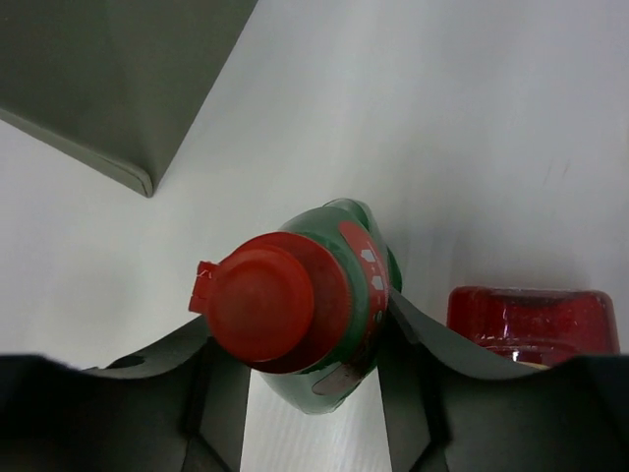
- depth gap pixel [525, 118] vs the red cap seen at [339, 286] (cm): 17.6
